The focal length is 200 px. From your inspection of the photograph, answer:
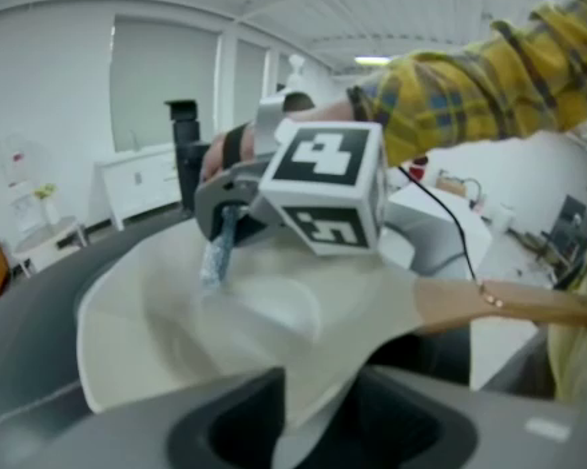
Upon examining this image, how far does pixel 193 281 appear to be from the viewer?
0.26 metres

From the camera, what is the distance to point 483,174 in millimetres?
2437

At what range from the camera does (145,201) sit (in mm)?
1982

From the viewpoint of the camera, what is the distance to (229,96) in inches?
110.87

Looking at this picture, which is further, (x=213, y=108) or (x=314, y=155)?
(x=213, y=108)

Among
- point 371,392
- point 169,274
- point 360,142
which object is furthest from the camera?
point 169,274

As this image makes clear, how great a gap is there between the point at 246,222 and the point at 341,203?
14.9 centimetres

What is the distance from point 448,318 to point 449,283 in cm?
4.0

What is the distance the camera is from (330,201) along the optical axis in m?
0.11

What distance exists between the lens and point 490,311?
9.1cm

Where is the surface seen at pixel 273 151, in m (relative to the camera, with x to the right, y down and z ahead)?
(-0.015, -0.059, 0.142)

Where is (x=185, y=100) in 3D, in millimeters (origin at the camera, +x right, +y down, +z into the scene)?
(-146, -181, 239)

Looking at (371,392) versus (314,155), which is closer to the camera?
(371,392)

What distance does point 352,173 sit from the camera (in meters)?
0.11

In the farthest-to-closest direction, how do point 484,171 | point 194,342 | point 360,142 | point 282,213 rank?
point 484,171, point 194,342, point 282,213, point 360,142

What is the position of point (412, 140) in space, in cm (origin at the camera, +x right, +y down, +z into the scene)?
(11.2, -9.5, 17.1)

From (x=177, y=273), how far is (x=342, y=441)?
0.27 meters

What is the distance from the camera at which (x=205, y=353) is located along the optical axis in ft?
0.63

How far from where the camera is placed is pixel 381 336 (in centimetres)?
10.4

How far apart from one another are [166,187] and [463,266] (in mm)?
2621

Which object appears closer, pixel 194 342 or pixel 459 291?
pixel 459 291

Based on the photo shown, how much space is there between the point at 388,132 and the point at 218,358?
0.28m

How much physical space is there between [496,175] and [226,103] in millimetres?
4335
